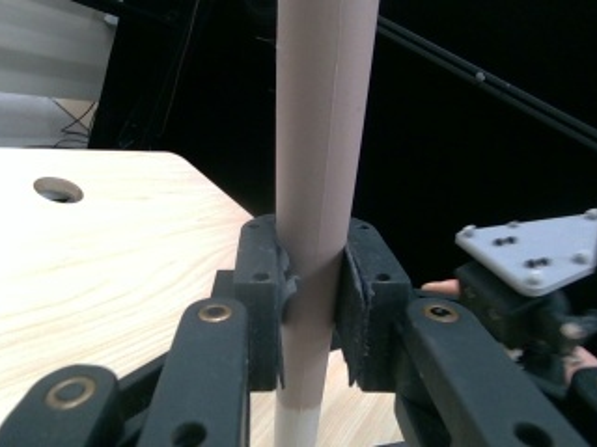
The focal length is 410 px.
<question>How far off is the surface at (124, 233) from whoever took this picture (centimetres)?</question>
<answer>about 41.1cm</answer>
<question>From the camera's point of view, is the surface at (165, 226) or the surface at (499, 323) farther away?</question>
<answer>the surface at (165, 226)</answer>
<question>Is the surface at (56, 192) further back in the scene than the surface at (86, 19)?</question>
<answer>no</answer>
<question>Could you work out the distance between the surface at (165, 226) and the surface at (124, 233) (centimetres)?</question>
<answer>about 5.7cm</answer>
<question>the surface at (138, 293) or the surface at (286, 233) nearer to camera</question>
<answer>the surface at (286, 233)</answer>
